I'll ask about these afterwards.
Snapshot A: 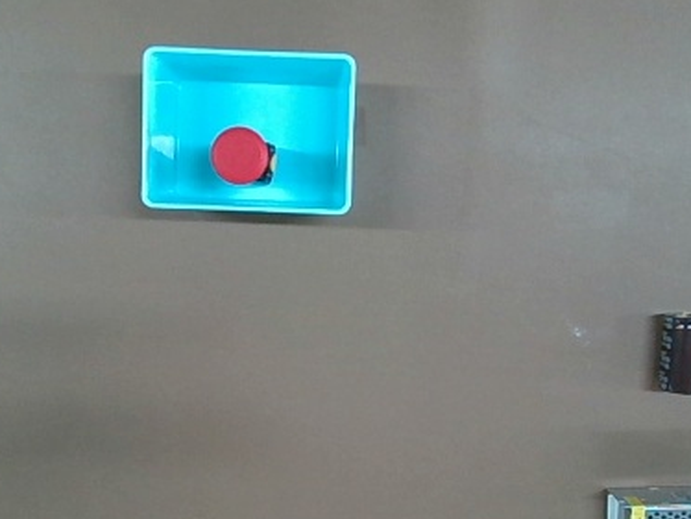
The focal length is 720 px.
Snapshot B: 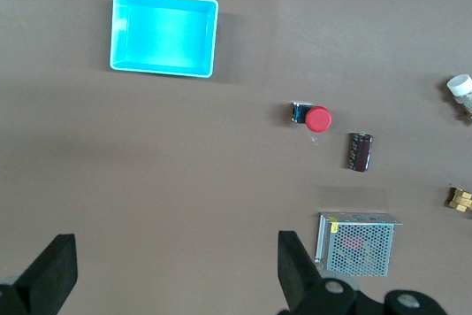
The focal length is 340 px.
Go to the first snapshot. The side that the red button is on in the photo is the left.
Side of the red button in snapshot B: right.
